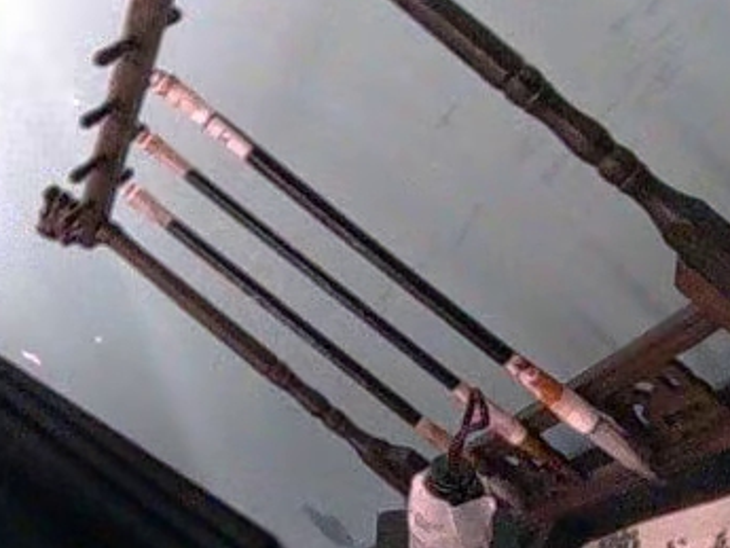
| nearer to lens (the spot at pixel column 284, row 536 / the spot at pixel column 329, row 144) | the spot at pixel column 329, row 144 |
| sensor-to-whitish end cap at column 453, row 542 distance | 14.4 cm |
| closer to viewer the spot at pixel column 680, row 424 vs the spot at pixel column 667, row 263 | the spot at pixel column 680, row 424 |
